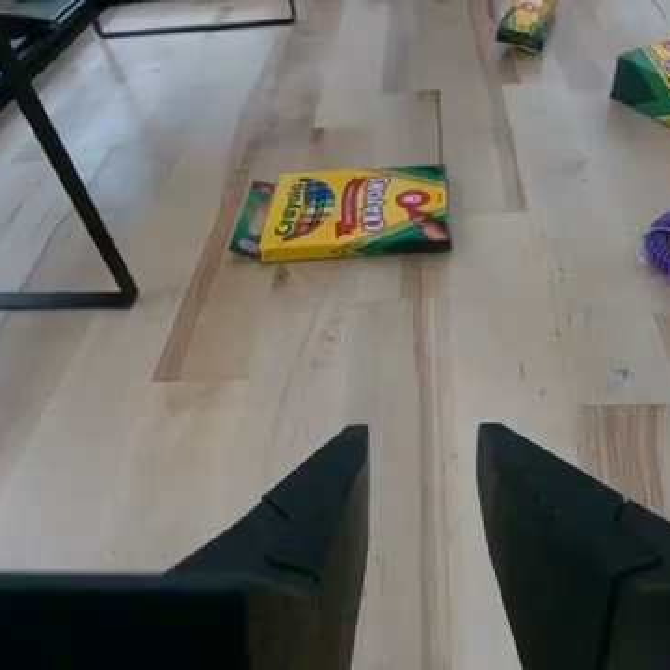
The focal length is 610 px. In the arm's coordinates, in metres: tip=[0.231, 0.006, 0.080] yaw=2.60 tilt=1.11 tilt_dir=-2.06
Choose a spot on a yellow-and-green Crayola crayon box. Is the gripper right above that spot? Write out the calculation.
Yellow-and-green Crayola crayon box: at (345, 213)
Where the gripper would land: (445, 630)
Gap right in the image ≈ -0.036 m
Gap up in the image ≈ 0.209 m
Image right, in the arm's axes = (cos(yaw), sin(yaw)) = (cos(2.60), sin(2.60)) = (-0.857, 0.516)
Image up, in the arm's axes = (-sin(yaw), cos(yaw)) = (-0.516, -0.857)
Move = gap right × image right + gap up × image up = -0.036 × (-0.857, 0.516) + 0.209 × (-0.516, -0.857) = (-0.077, -0.198) m
Target = tip + move = (0.231, 0.006) + (-0.077, -0.198) = (0.154, -0.192) m
Distance to move = √((-0.077)² + (-0.198)²) = 0.212 m
Lined up (within 0.02 m)? 0.212 ≥ 0.02, so no
